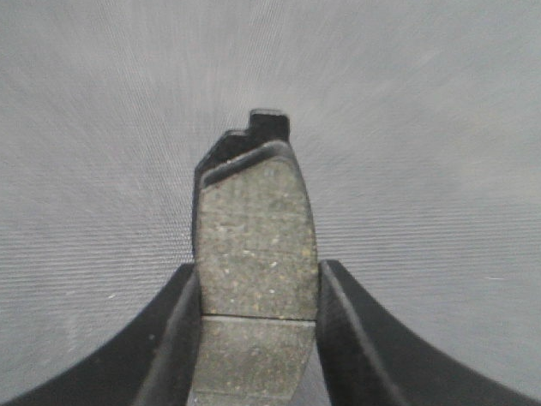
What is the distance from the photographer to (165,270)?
0.208 metres

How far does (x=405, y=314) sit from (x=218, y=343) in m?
0.138

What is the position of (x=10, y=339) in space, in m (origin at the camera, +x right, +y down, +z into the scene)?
(-0.119, 0.063, 0.193)

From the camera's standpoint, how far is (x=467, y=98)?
0.808 ft

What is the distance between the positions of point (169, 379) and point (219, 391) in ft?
0.173

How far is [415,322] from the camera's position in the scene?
0.226 meters

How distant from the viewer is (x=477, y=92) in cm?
24.8

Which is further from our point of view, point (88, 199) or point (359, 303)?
point (88, 199)

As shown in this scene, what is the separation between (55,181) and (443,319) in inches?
8.27

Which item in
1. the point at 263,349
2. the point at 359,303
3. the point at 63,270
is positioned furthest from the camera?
the point at 63,270

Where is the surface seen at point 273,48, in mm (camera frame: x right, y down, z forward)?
(2, -86, 231)

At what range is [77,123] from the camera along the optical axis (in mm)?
209

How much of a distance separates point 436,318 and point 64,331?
18.5cm

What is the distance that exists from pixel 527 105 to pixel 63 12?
266 millimetres

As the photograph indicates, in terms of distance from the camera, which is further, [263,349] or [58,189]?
[58,189]

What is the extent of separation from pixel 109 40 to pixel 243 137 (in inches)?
5.66

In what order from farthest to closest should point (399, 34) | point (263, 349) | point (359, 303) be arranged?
point (399, 34) > point (263, 349) > point (359, 303)

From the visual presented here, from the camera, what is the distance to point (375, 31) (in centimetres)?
24.2

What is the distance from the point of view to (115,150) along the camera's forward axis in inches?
8.27

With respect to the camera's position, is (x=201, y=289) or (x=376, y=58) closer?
(x=201, y=289)

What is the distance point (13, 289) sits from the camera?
196 mm

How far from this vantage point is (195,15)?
226 millimetres

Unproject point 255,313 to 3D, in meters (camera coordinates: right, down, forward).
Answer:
(-0.004, 0.030, 0.115)
